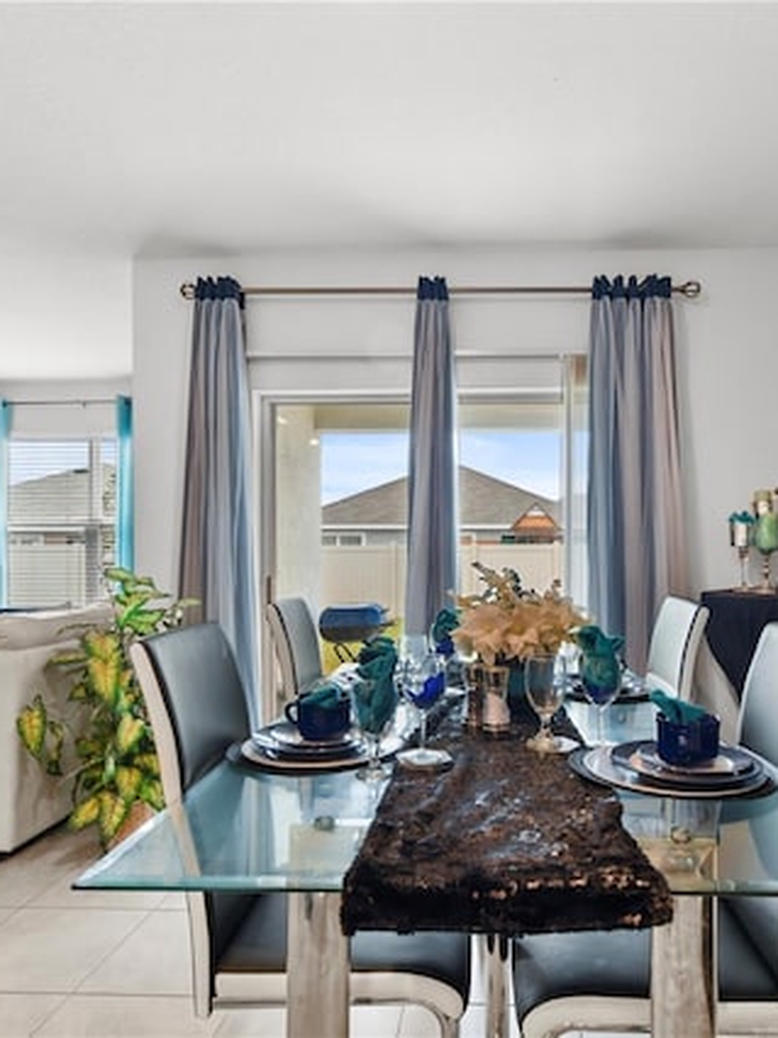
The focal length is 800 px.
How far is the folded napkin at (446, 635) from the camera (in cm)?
240.2
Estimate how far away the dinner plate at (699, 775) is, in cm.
141.4
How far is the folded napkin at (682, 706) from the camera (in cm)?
144.7
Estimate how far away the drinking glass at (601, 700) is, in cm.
163.2
